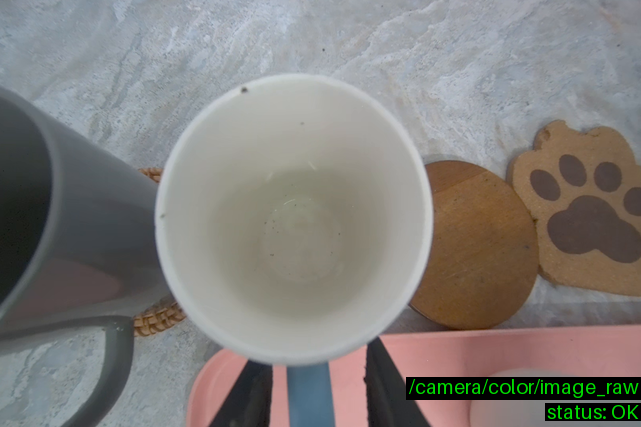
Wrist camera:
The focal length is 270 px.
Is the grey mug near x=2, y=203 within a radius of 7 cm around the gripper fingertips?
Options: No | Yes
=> No
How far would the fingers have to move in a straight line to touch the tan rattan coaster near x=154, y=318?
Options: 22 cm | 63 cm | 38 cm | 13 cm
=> 13 cm
